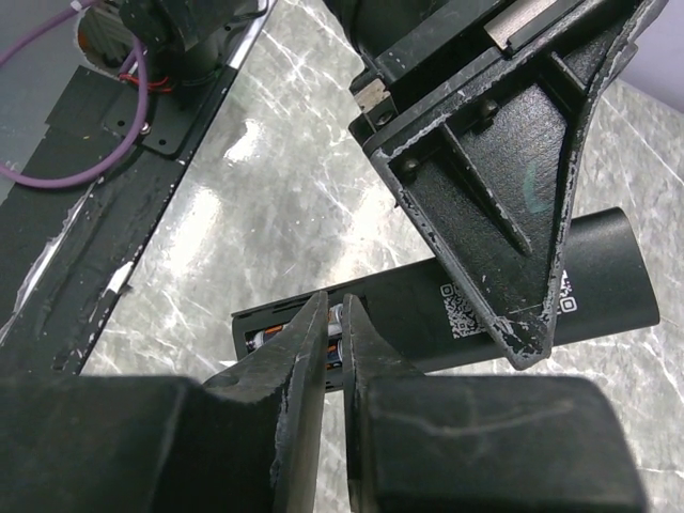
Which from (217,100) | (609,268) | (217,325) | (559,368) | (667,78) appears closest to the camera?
(609,268)

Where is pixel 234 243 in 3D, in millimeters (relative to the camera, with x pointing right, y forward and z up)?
(-110, 402, 11)

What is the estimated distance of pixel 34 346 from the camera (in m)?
0.347

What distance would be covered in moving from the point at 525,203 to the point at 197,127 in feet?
1.194

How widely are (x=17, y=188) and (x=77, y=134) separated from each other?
69 millimetres

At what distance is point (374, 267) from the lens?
1.411 feet

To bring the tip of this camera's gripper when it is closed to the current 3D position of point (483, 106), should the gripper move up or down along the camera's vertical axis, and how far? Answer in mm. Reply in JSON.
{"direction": "up", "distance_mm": 64}

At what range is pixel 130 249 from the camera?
0.379 metres

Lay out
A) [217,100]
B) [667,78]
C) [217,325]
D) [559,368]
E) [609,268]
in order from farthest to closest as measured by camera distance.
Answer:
[667,78] → [559,368] → [217,100] → [217,325] → [609,268]

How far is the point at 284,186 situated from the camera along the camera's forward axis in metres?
0.423

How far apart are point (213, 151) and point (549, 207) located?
35.6 cm

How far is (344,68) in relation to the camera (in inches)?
18.20

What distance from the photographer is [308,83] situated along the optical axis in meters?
0.449

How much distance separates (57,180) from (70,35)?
0.148 m

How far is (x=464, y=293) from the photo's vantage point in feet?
0.439

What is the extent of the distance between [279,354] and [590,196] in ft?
1.728

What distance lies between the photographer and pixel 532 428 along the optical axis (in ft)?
0.103

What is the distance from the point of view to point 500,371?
0.443m

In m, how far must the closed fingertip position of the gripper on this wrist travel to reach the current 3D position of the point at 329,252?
0.274

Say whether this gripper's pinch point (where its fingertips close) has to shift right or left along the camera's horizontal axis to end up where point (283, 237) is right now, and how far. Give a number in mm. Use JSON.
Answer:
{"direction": "left", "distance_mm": 60}

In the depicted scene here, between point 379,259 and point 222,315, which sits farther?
point 379,259

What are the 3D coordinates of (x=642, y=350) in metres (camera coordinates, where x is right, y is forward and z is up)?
(0.343, 0.487, -0.112)

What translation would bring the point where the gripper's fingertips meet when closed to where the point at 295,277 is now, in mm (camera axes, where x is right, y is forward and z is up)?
(-48, 260, -4)

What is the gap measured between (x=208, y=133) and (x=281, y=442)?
0.396 m

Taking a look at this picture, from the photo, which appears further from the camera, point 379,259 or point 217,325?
point 379,259

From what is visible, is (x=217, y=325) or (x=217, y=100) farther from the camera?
(x=217, y=100)

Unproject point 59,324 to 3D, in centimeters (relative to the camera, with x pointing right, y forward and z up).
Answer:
(-24.7, 35.4, -6.0)
